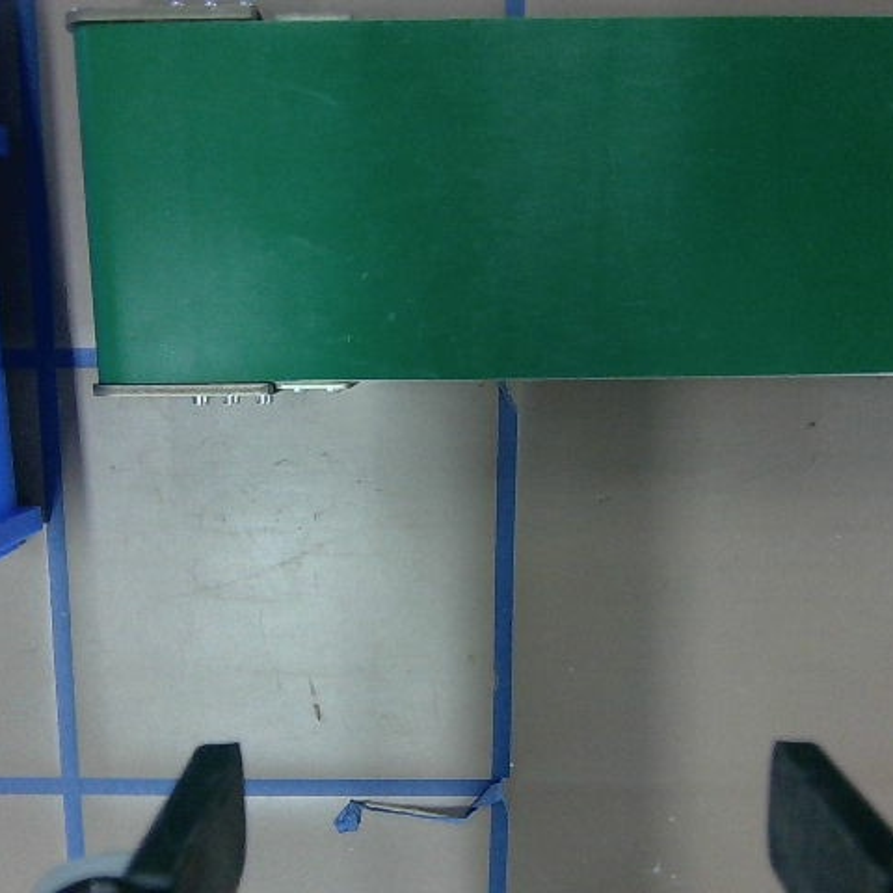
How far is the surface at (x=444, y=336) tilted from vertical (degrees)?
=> 89
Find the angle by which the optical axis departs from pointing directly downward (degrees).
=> 8
